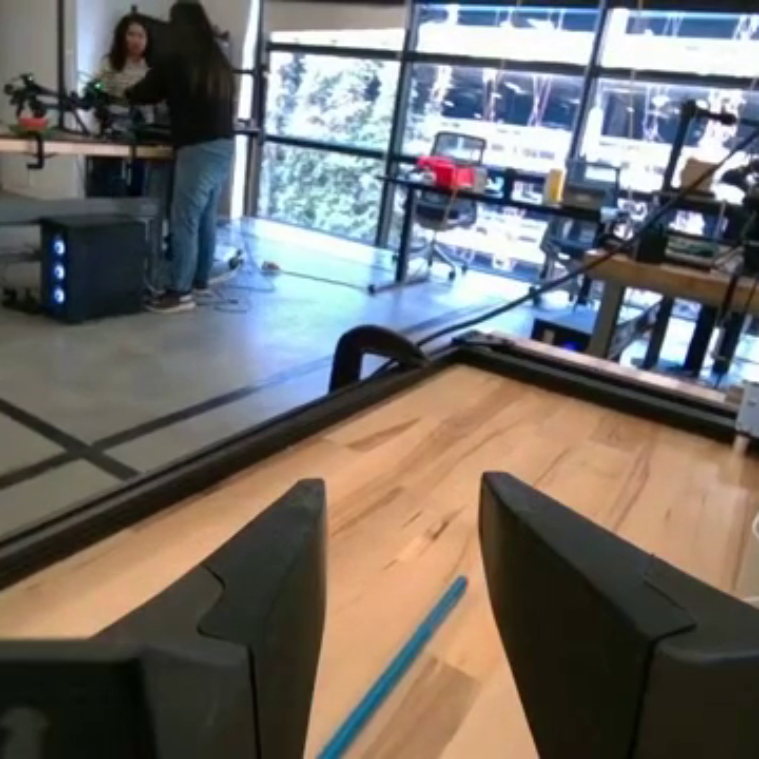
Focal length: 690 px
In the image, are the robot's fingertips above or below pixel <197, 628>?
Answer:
above
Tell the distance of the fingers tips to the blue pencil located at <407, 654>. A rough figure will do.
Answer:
about 26 cm
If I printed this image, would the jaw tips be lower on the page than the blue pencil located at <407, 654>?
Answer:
no
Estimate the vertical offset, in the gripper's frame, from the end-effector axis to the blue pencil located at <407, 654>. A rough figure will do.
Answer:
down by 19 cm
